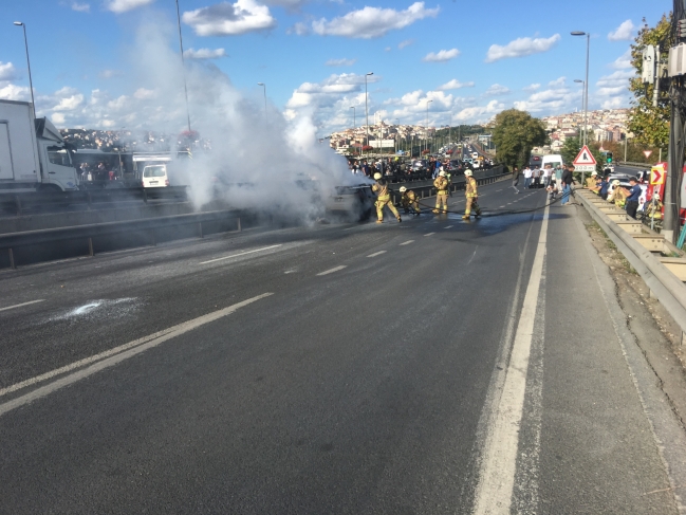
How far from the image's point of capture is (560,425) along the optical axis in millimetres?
4307

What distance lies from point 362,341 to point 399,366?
0.91m

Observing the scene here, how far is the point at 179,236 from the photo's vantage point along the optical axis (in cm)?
1808

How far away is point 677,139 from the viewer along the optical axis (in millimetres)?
13509

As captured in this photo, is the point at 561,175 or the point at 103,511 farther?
the point at 561,175

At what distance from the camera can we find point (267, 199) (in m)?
20.7

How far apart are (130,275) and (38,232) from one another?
378cm

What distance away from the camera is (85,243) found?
589 inches

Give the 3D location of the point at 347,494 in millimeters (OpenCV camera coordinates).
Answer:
(24, 1341, 3395)

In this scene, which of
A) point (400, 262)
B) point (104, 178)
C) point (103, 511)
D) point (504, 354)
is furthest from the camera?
point (104, 178)

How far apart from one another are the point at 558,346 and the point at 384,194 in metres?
15.4

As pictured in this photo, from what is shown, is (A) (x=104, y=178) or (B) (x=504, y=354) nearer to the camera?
(B) (x=504, y=354)

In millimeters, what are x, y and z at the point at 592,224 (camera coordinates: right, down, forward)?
(8524, -1120, 20477)

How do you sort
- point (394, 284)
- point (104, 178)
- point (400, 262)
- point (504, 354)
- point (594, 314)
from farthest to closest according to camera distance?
point (104, 178) → point (400, 262) → point (394, 284) → point (594, 314) → point (504, 354)

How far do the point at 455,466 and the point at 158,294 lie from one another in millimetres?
6475

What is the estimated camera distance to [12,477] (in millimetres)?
3611

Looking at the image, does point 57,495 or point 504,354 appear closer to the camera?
point 57,495

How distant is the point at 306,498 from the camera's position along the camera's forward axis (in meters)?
3.36

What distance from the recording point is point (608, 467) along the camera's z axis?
3.70m

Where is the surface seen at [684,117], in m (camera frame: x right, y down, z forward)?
(7.71, -3.15, 13.52)

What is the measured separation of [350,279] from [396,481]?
671cm

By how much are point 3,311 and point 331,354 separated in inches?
203

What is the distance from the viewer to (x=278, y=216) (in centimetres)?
2131
